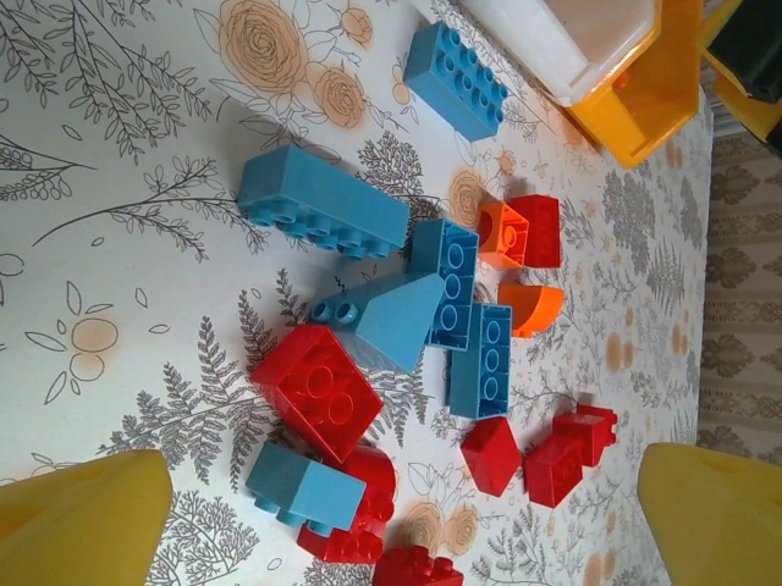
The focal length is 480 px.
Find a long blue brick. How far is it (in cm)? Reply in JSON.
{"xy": [291, 189], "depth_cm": 16.5}
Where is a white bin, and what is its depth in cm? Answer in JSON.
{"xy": [571, 43], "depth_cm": 29.4}
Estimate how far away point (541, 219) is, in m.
0.315
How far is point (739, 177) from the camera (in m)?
0.769
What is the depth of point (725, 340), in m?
0.732
